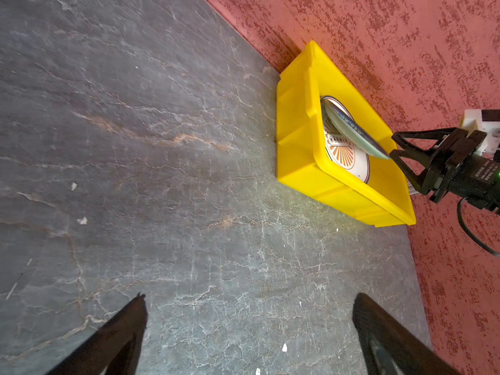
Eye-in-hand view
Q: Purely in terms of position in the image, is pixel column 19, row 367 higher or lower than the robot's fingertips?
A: lower
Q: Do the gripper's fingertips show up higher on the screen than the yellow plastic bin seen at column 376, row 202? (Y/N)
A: N
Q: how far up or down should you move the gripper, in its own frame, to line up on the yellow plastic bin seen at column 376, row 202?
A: down 10.4 cm
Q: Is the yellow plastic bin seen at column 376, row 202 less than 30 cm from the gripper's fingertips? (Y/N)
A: N
